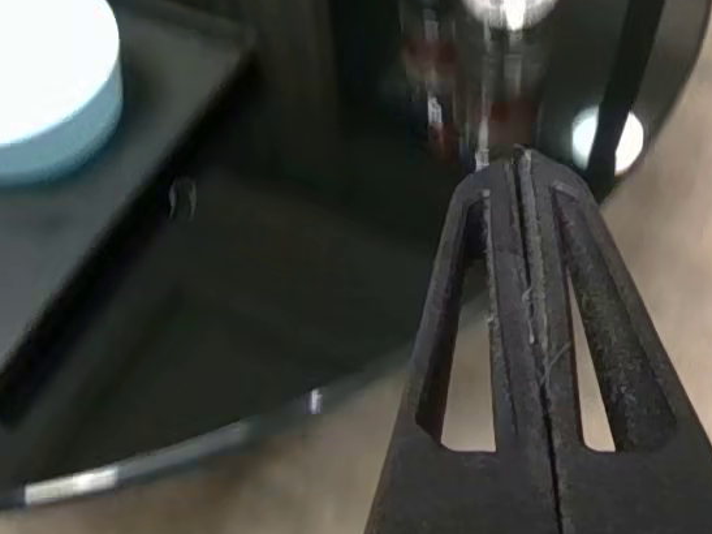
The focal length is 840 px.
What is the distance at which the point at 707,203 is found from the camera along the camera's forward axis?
3.087ft

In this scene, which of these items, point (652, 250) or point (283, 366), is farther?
point (652, 250)

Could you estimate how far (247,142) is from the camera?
461mm

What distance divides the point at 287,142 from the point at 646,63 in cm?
21.9

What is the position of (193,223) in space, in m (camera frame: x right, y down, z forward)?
(-0.081, -0.022, 0.433)

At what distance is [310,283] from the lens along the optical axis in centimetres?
40.9

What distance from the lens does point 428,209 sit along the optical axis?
428 millimetres

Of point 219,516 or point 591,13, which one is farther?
point 219,516

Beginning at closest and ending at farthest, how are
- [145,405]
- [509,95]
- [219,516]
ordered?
[145,405], [509,95], [219,516]

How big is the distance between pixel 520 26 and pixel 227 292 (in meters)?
0.247

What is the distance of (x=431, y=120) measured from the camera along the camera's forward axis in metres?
0.463

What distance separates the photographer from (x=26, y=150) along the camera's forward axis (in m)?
0.427

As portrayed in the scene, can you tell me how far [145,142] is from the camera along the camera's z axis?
0.455 m

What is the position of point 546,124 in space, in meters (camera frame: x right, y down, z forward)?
(0.107, -0.080, 0.458)

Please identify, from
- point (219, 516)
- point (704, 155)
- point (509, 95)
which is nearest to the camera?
point (509, 95)

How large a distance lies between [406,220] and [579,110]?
126mm

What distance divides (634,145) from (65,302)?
30.4 cm

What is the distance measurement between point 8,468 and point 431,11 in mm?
341

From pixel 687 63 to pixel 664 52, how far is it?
0.61 inches

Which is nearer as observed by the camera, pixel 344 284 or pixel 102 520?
pixel 344 284

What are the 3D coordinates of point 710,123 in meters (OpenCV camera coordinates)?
(0.446, -0.181, 1.004)

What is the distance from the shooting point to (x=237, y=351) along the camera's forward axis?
0.388 meters

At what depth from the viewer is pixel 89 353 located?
0.393 m
